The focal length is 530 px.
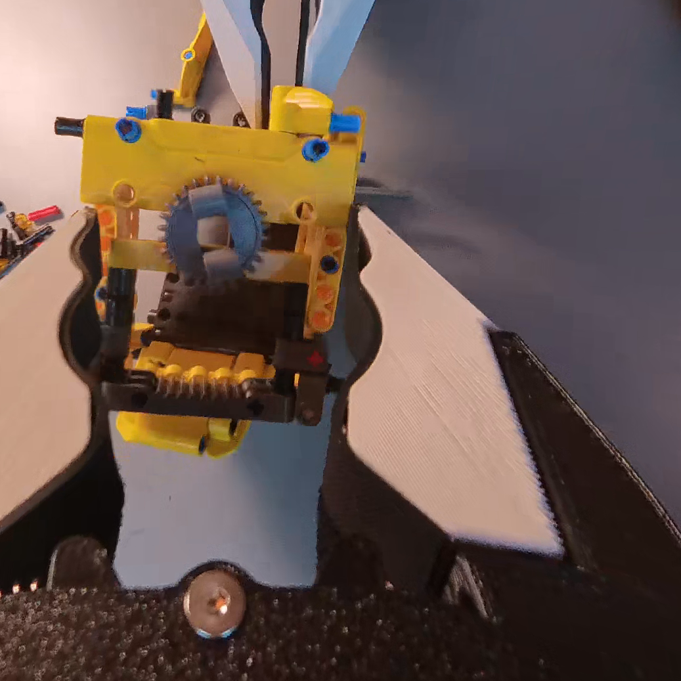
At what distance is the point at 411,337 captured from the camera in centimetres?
9.7

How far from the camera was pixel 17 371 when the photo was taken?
0.08 metres

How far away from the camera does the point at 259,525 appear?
0.714ft

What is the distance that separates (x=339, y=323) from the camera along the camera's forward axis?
227mm

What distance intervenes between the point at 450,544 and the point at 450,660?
0.01 m

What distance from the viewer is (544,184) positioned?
0.23 metres

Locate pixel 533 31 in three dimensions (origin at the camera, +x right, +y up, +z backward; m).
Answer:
(0.084, 0.141, -0.243)

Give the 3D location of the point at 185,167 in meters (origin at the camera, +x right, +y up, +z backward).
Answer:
(-0.041, 0.046, -0.128)

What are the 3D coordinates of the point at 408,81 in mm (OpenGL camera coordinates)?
(30, 121, -242)

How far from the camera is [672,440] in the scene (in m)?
0.22

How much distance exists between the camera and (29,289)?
0.300ft

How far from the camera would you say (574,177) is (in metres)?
0.23

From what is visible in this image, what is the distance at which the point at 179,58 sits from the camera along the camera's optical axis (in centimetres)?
25.0
